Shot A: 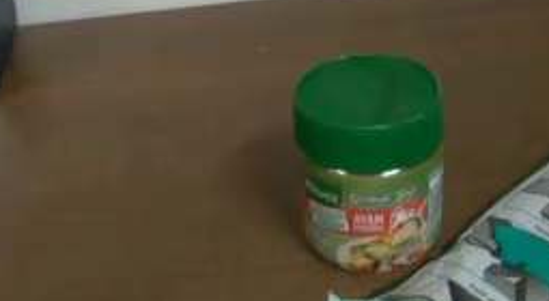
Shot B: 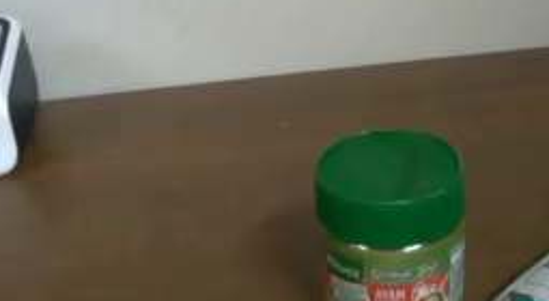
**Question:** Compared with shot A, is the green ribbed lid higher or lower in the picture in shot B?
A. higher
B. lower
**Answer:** B

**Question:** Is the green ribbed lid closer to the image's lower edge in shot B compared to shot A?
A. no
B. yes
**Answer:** B

